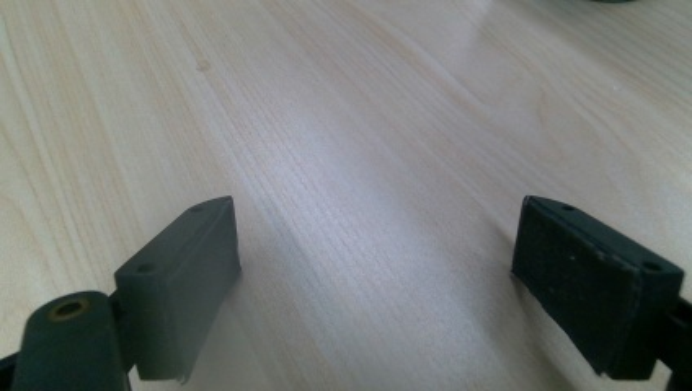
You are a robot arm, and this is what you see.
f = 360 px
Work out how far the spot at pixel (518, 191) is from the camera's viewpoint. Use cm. 11.4 centimetres from the camera.
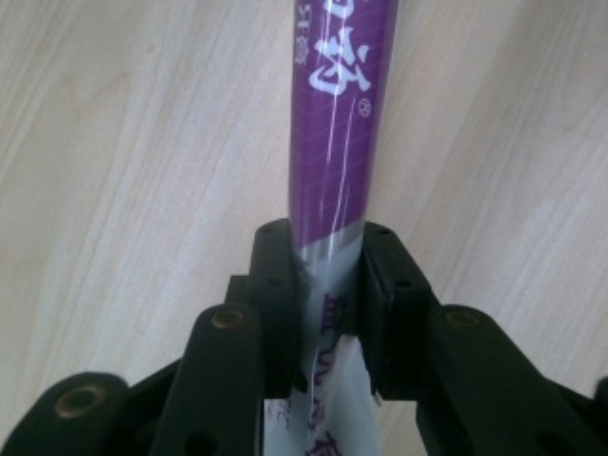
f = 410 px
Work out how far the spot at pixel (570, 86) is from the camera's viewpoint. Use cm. 16.6 centimetres from the camera.
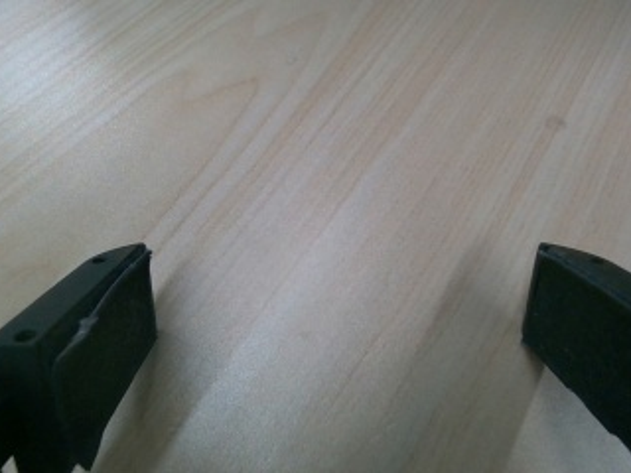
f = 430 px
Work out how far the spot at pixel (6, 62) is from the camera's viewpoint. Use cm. 13.9 centimetres from the camera.
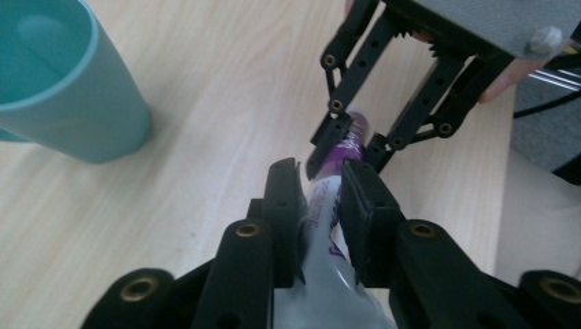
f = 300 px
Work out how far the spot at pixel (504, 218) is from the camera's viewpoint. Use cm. 29.5 centimetres from the camera.
